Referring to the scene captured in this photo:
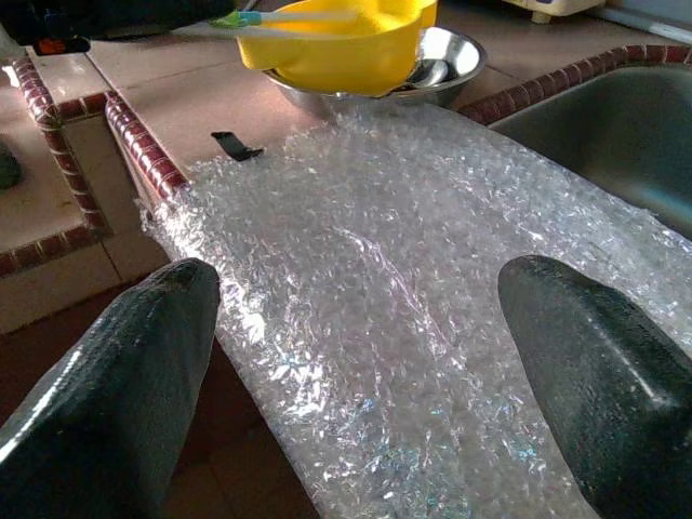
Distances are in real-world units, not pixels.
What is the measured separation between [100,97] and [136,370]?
378mm

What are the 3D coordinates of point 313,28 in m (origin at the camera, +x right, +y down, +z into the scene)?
(-0.025, -0.171, 0.330)

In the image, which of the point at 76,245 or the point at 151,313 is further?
the point at 76,245

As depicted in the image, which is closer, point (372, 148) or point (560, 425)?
point (560, 425)

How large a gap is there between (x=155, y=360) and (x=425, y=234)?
0.15m

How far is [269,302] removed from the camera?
18.1 centimetres

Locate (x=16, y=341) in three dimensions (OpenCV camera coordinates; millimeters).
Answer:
(-327, 88, 426)

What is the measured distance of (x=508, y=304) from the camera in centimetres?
9.7

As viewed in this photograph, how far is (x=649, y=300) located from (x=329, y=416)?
0.13m

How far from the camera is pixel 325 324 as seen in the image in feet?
0.55

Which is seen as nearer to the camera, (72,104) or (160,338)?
(160,338)

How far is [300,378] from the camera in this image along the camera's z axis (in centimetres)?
15.7

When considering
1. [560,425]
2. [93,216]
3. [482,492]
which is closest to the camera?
[560,425]

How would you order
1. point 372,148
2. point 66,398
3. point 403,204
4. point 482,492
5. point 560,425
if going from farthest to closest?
point 372,148
point 403,204
point 482,492
point 560,425
point 66,398

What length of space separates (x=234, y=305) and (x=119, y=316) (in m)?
0.12

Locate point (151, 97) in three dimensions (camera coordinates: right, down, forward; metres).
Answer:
(-0.162, -0.129, 0.359)

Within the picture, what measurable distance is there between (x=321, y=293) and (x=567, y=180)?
0.14m

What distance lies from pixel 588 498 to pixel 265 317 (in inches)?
5.15

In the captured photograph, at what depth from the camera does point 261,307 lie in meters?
0.18

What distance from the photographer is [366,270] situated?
0.608 ft

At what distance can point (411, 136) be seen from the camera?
0.26m

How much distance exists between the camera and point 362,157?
0.824ft

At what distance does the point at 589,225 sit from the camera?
196 mm
